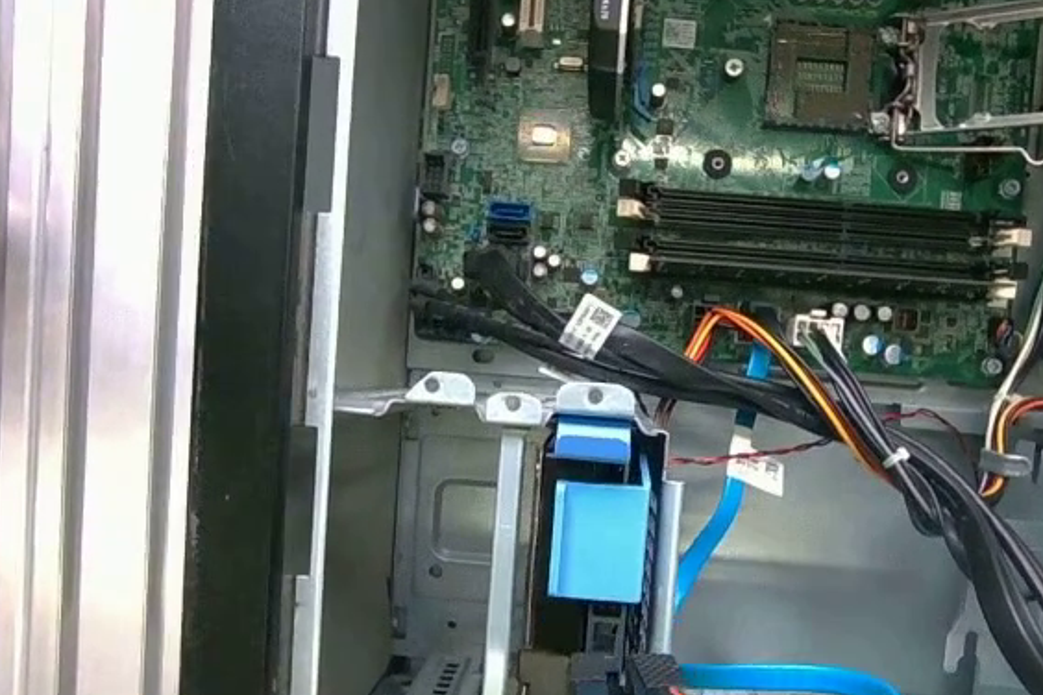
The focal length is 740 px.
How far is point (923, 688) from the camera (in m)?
0.321
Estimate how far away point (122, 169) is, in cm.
32.1
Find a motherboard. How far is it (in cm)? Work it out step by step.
Pixel: (659, 124)
Edge pixels: (424, 135), (1026, 171)
Apparent span = √((1026 - 424)² + (171 - 135)²) = 603 px
True span ≈ 24.3 cm
Depth = focal length · true span / apparent span = 740 · 24.3 / 603 = 29.8 cm
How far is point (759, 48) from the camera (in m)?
0.294
